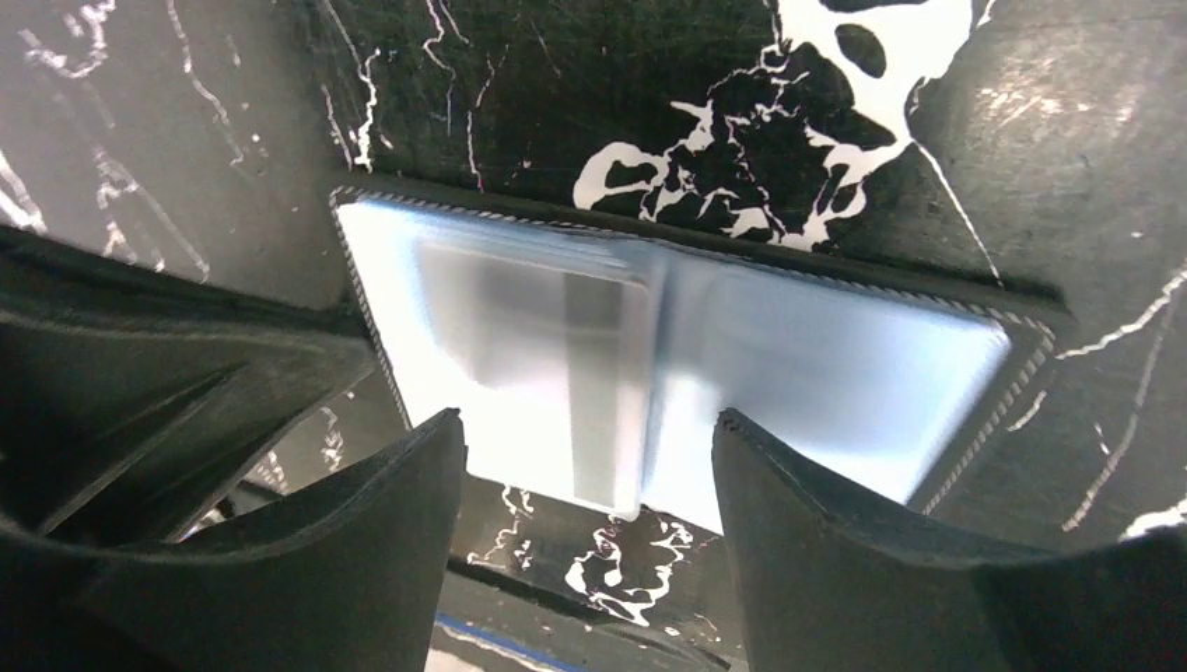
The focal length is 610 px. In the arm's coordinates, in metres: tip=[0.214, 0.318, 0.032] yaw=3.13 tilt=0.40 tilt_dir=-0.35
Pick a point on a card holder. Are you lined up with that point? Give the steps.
Card holder: at (591, 325)
Spot straight below the gripper: (602, 388)
Error right in the image ≈ -0.003 m
Error up in the image ≈ 0.021 m
Image right, in the arm's axes = (cos(yaw), sin(yaw)) = (cos(3.13), sin(3.13)) = (-1.000, 0.012)
Image up, in the arm's axes = (-sin(yaw), cos(yaw)) = (-0.012, -1.000)
Move = error right * image right + error up * image up = -0.003 * (-1.000, 0.012) + 0.021 * (-0.012, -1.000) = (0.003, -0.021) m
Goal = tip + move = (0.214, 0.318) + (0.003, -0.021) = (0.217, 0.297) m
Distance to move = sqrt(0.003^2 + (-0.021)^2) = 0.021 m
Lined up (within 0.02 m)? 0.021 >= 0.02, so no
